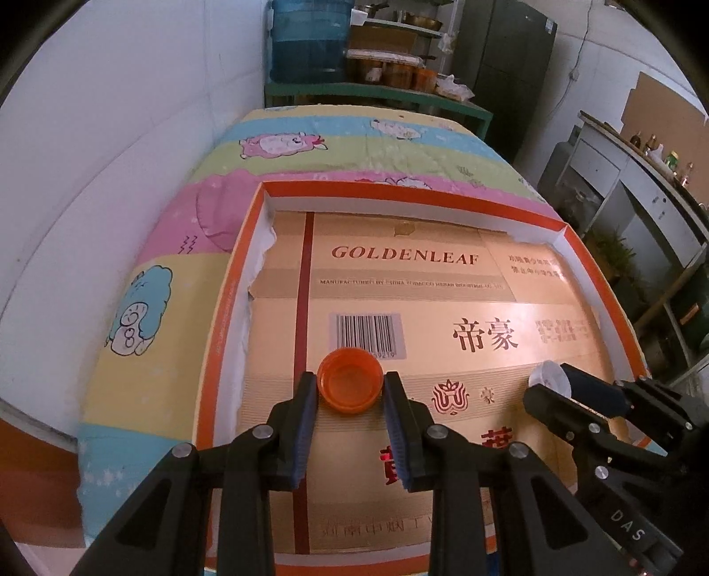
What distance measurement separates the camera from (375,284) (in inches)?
6.73

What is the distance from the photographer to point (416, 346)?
147mm

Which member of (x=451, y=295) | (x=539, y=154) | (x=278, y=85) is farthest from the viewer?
(x=539, y=154)

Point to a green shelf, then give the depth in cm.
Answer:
[377,92], 67.9 cm

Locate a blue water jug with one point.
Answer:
[306,40]

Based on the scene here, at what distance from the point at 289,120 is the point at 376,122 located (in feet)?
0.506

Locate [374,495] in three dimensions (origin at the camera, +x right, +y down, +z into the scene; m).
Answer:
(0.010, 0.085, 0.103)

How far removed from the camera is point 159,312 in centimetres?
14.6

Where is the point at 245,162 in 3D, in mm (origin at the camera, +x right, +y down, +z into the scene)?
(-126, -174, 273)

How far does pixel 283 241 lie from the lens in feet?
0.616

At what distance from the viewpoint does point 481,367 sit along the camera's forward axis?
0.142 meters

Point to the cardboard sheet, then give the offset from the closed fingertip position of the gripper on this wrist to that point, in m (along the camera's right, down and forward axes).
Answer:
[443, 310], offset (0.057, -0.034, 0.032)

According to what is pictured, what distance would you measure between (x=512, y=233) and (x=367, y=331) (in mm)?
186

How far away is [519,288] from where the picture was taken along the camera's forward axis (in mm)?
185

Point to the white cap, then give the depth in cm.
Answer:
[550, 377], 12.8 cm

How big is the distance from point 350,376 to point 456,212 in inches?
6.64

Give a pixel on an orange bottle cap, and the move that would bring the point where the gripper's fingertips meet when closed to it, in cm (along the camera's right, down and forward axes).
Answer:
[349, 380], offset (-0.1, -0.1, -0.6)

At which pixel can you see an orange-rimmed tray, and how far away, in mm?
[221,319], 118 mm

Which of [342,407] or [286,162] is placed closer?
[342,407]

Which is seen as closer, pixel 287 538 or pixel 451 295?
pixel 287 538

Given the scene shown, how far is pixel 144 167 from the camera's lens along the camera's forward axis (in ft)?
0.589

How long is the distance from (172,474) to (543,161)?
2421 mm

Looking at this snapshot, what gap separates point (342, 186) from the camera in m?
0.191
